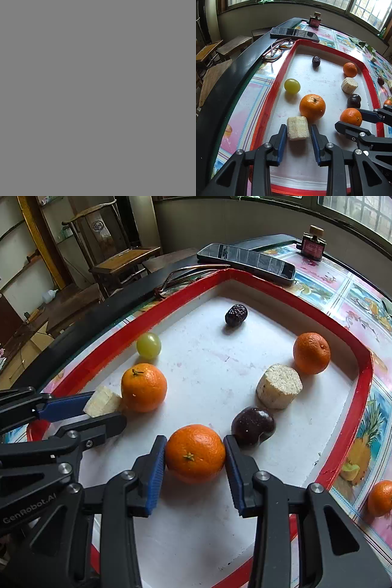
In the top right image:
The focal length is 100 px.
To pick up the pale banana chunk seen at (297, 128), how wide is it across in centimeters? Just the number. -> 2.5
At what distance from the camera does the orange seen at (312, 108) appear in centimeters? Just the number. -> 11.6
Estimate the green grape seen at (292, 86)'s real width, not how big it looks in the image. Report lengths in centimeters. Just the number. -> 2.6
